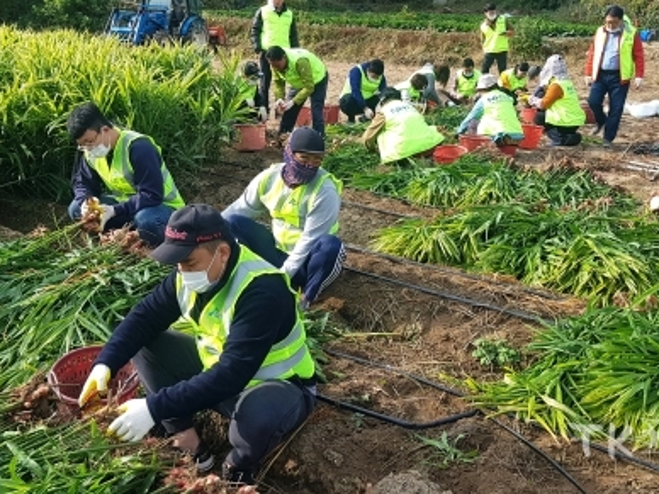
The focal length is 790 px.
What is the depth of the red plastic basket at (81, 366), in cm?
306.6
